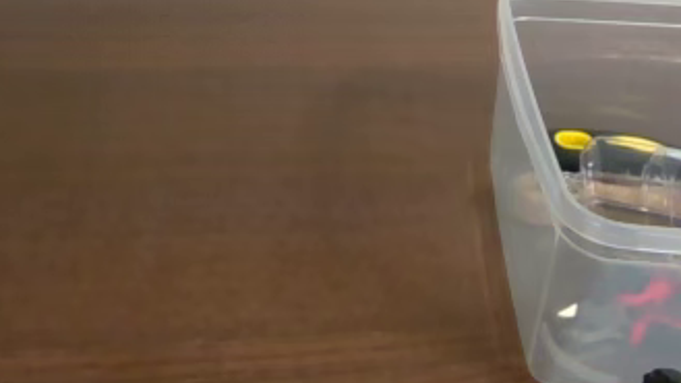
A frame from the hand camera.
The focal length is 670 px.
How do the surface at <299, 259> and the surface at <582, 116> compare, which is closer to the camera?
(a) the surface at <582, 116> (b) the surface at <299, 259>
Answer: (b) the surface at <299, 259>
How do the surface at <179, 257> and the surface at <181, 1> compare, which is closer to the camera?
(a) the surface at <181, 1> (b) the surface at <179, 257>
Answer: (b) the surface at <179, 257>
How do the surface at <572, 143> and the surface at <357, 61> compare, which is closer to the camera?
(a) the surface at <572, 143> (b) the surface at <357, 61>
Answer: (a) the surface at <572, 143>
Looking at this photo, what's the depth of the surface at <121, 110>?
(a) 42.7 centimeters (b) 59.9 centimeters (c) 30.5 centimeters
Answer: (a) 42.7 centimeters
